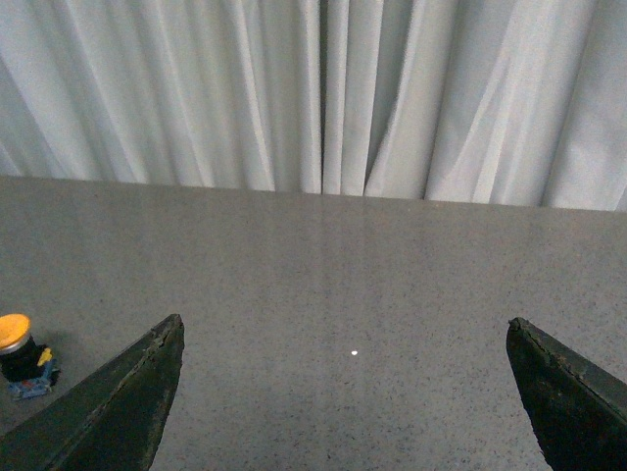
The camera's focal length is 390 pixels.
How far does the camera sit from the pale curtain located at (323,98)? Answer: 59.8 centimetres or so.
How far does the camera sit from the spot at pixel (464,45)? Answer: 49.7 centimetres or so.
How far does the camera sit from the spot at pixel (450,128)? Answer: 56.1 centimetres or so.
How far does the camera sit from the spot at pixel (593,72)? Answer: 49.7 centimetres or so.
How far does the camera sit from the spot at pixel (368,123)? Answer: 58.4 centimetres or so.
